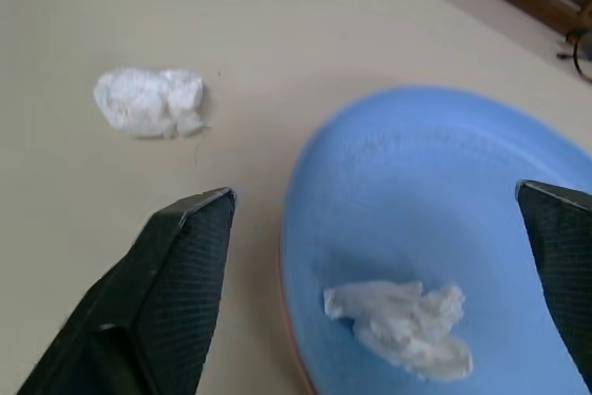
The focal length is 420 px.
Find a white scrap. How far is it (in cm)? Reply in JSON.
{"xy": [406, 323], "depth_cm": 13.7}
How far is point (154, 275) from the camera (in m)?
0.062
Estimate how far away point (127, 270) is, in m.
0.063
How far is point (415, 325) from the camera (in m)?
0.139
